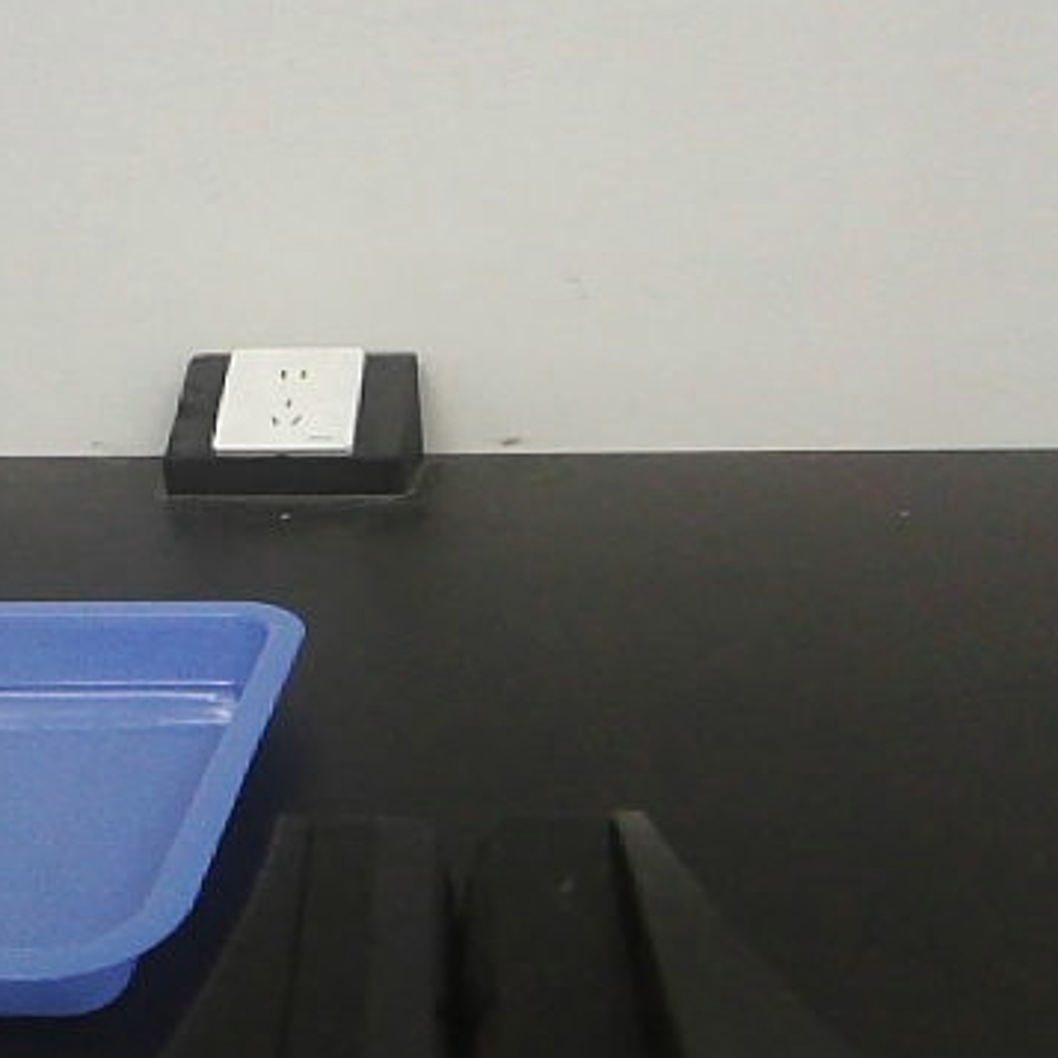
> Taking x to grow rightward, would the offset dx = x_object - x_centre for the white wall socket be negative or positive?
Negative
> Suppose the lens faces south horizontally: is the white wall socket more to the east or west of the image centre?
East
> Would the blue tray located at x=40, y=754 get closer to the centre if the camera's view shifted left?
Yes
